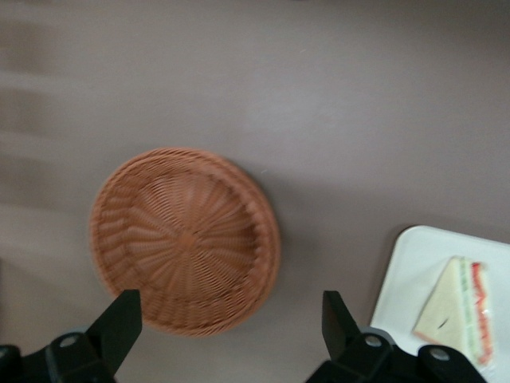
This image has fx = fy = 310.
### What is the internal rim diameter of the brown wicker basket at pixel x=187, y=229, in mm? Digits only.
275

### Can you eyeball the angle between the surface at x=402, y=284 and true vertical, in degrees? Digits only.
90

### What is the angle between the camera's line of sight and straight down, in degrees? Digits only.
11

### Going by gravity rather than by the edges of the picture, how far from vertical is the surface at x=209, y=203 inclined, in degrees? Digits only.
88

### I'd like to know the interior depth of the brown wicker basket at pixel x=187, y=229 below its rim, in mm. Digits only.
47

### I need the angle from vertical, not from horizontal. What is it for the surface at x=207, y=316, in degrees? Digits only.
37

